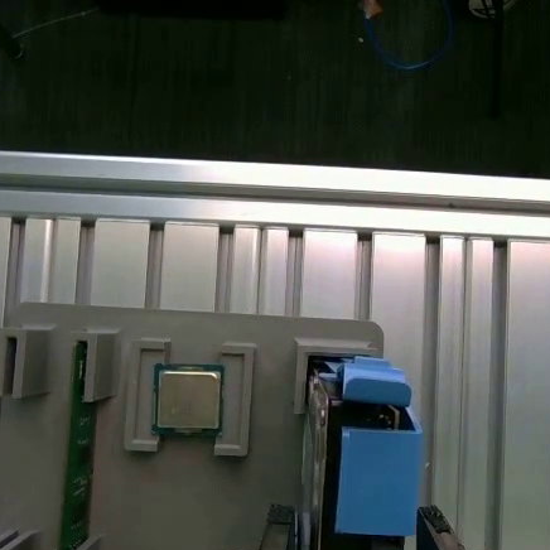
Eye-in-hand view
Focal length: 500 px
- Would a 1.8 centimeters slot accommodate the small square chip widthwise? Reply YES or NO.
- NO
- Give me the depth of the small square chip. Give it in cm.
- approximately 25.9 centimeters
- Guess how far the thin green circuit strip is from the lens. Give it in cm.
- approximately 25.2 centimeters
